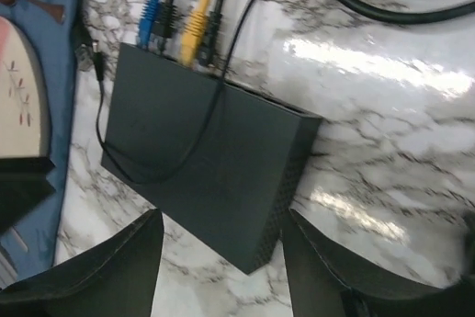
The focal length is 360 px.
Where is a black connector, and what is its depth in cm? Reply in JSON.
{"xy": [206, 54], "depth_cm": 22.4}
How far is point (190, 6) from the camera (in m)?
0.25
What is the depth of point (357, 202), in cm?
19.2
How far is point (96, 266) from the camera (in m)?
0.09
